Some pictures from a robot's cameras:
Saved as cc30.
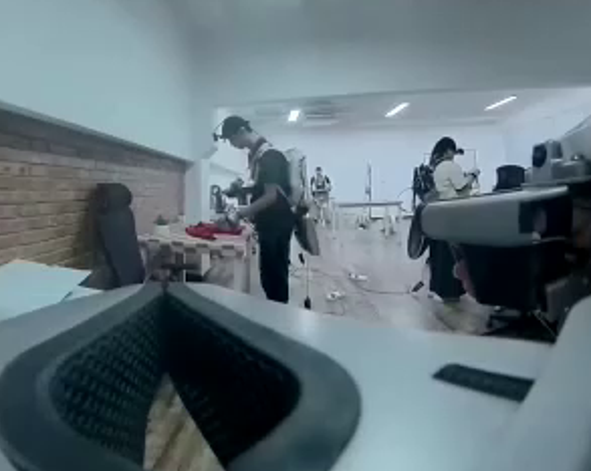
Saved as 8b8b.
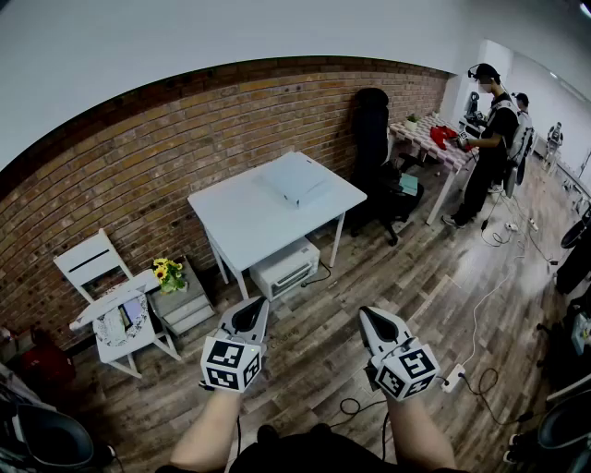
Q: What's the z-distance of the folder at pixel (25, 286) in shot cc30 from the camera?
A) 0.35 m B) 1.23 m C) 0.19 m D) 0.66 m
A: D) 0.66 m
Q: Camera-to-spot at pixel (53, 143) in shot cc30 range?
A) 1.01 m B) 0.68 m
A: A) 1.01 m
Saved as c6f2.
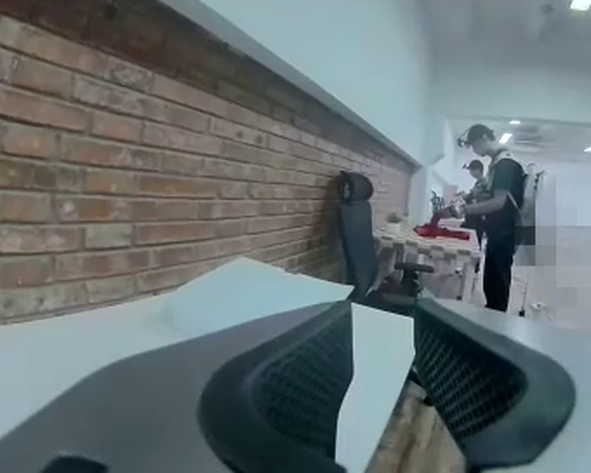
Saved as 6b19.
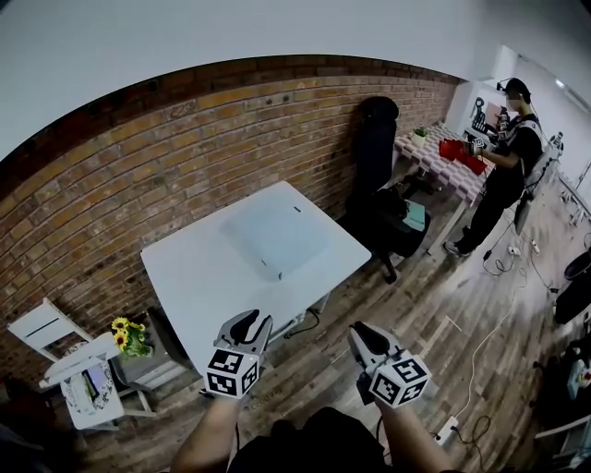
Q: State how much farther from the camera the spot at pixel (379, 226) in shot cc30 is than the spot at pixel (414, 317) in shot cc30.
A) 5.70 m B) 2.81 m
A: B) 2.81 m
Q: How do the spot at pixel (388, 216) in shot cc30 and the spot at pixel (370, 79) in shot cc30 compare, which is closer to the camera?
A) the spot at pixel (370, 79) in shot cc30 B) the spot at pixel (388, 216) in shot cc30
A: A) the spot at pixel (370, 79) in shot cc30
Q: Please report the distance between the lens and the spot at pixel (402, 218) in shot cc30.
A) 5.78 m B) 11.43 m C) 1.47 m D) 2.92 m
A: A) 5.78 m
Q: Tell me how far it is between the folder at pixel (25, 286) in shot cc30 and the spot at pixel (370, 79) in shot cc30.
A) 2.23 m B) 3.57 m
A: B) 3.57 m
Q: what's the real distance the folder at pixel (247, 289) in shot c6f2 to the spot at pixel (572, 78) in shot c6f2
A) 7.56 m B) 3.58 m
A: B) 3.58 m
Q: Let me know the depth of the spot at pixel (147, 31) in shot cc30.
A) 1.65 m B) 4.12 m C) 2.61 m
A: A) 1.65 m
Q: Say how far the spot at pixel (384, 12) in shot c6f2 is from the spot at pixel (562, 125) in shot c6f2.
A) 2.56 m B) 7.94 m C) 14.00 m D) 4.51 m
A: A) 2.56 m
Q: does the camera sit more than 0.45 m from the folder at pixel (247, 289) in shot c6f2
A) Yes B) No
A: A) Yes
